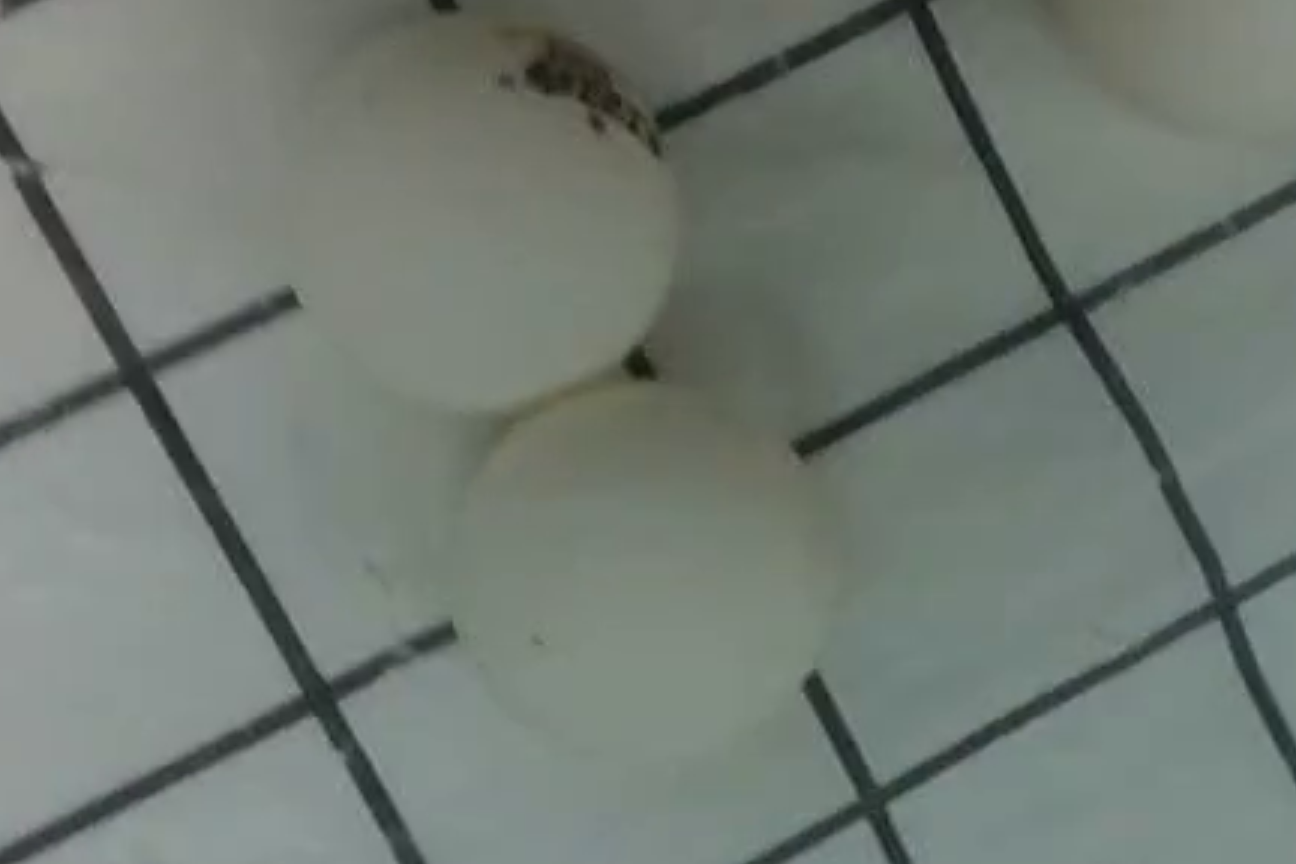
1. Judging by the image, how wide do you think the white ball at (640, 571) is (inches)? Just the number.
1.5
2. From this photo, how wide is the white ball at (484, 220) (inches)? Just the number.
1.4
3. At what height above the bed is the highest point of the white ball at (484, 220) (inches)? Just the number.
1.4
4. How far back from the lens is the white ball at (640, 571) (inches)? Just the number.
10.1
